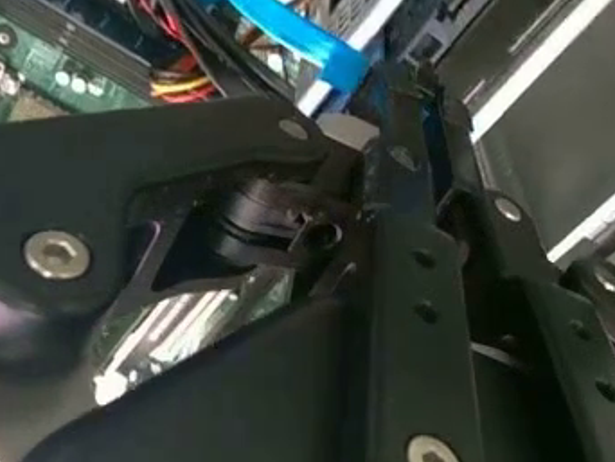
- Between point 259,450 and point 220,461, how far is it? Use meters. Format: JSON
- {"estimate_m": 0.004}
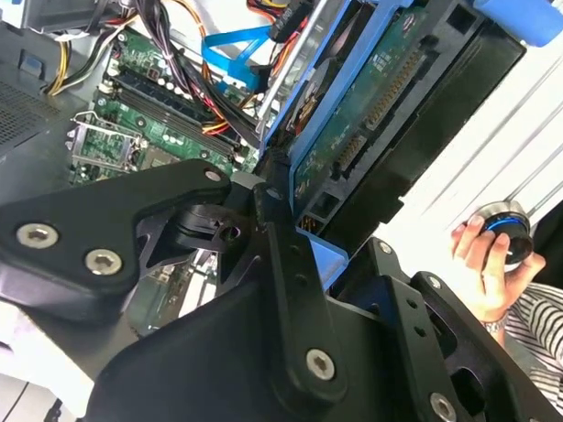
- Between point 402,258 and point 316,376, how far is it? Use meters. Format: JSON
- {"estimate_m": 0.470}
